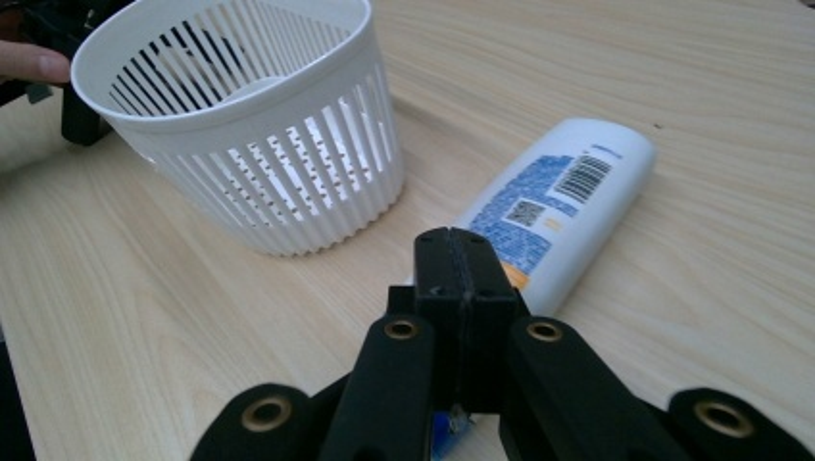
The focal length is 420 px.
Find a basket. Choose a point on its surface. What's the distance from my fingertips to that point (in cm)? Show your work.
Where the fingertips would meet: pixel (439, 254), depth ~ 11.2 cm
Basket: pixel (235, 85), depth ~ 28.5 cm
Ahead = object depth - fingertip depth = 28.5 - 11.2 = 17.3 cm
Right of the fingertips ~ -12.6 cm
Down from the fingertips ~ -10.6 cm
Total distance = sqrt(ahead**2 + right**2 + down**2) = sqrt(17.3**2 + (-12.6)**2 + (-10.6)**2) = 23.9 cm
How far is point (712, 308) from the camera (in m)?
0.172
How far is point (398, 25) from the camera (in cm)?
36.8
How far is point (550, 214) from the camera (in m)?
0.173
